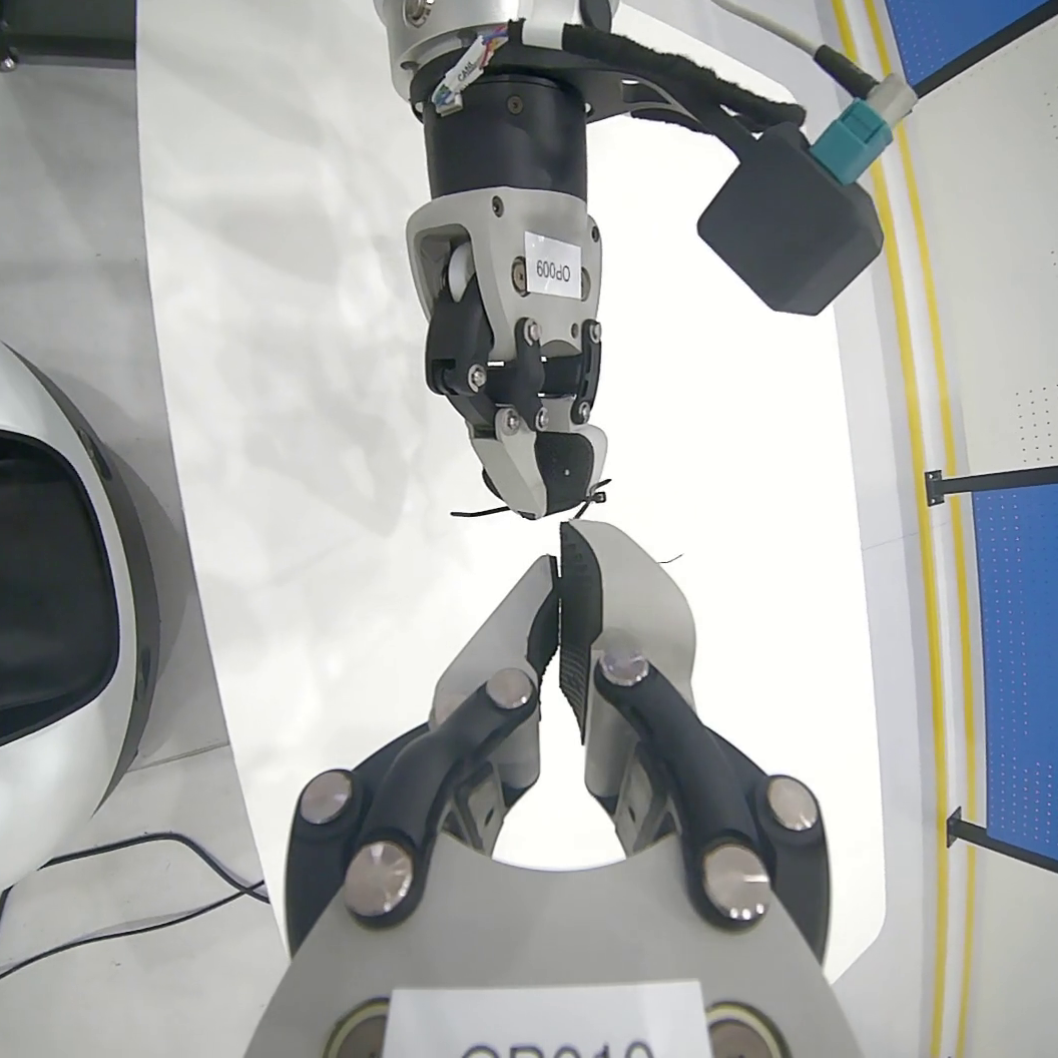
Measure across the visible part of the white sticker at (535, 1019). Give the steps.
Actual size ≈ 3.1 cm
Edges: (389, 1019), (705, 1019)
Size in pixels = 705 − 389 = 316 px
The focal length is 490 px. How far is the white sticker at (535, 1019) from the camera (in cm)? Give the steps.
Distance from the camera = focal length × actual size / size in pixels = 490 × 3.1 / 316 = 4.8 cm
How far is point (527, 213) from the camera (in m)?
0.13
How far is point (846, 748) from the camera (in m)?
0.52
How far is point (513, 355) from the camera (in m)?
0.15
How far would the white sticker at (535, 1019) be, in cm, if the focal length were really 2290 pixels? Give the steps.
Distance from the camera = focal length × actual size / size in pixels = 2290 × 3.1 / 316 = 22.5 cm
